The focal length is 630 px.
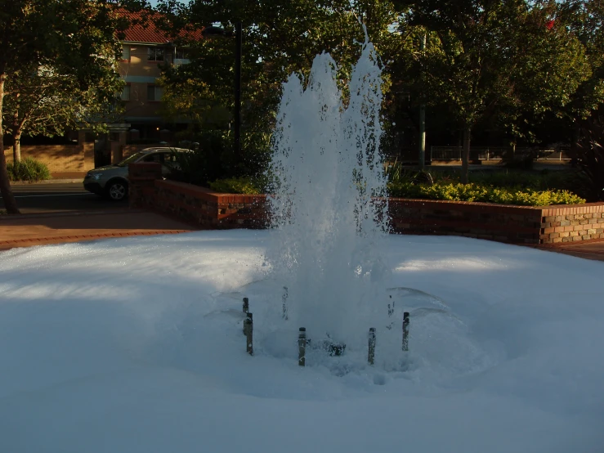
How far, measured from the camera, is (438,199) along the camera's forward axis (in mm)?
10344

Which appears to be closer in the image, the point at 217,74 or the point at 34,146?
the point at 217,74

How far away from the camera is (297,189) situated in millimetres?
7020

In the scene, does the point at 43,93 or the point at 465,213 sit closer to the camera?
the point at 465,213

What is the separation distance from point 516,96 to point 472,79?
1268mm

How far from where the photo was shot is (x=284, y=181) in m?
10.6

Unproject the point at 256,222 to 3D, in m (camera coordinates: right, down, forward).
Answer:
(-0.78, -0.08, 10.64)

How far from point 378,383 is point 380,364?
1.19ft

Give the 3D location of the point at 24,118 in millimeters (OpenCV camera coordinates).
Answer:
(-11790, -4573, 26656)

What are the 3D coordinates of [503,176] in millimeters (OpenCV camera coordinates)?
(4817, -1204, 15008)

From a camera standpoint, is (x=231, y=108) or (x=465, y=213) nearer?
(x=465, y=213)

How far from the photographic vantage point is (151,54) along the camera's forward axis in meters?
44.6

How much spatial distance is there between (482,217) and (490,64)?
278 inches

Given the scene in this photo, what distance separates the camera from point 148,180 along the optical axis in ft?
44.4

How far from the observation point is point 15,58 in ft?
47.5

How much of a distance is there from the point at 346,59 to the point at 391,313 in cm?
1049

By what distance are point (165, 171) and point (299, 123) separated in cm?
1309

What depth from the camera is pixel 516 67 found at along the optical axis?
15.1 metres

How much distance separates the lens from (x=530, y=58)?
14.8 m

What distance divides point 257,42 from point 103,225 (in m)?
7.70

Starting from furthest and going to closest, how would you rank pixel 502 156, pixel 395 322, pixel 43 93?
pixel 502 156
pixel 43 93
pixel 395 322

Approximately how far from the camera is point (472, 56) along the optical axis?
15.4 m

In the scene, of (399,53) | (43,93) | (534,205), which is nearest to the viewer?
(534,205)
